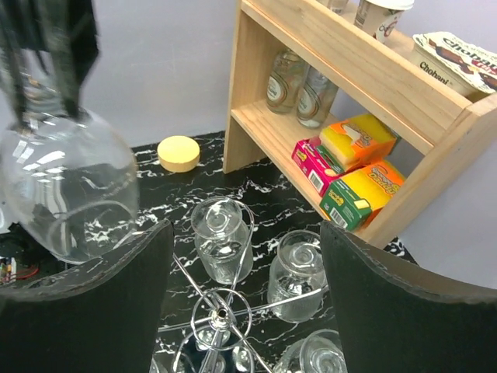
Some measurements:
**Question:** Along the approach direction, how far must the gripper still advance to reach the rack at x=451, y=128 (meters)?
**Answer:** 0.152

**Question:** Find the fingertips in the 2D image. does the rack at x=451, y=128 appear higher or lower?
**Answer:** higher

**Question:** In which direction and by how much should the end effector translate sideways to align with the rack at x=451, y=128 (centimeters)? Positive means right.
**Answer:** +19.7

